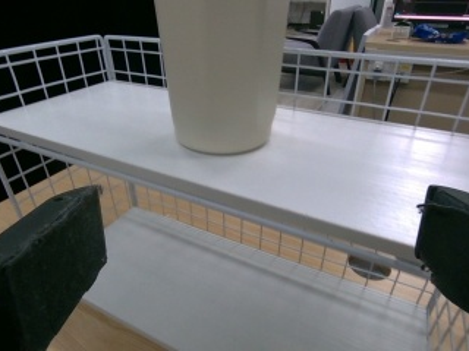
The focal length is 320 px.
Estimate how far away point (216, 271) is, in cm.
35.9
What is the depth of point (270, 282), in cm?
34.3
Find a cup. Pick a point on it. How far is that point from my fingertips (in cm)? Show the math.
Where the fingertips would meet: at (257, 193), depth ≈ 11.2 cm
Cup: at (222, 75), depth ≈ 19.1 cm
Ahead = object depth − fingertip depth = 19.1 − 11.2 = 7.9 cm
Right of the fingertips ≈ -1.5 cm
Down from the fingertips ≈ -6.6 cm
Distance = √(ahead² + right² + down²) = √(7.9² + (-1.5)² + (-6.6)²) = 10.4 cm
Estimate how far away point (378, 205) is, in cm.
17.5
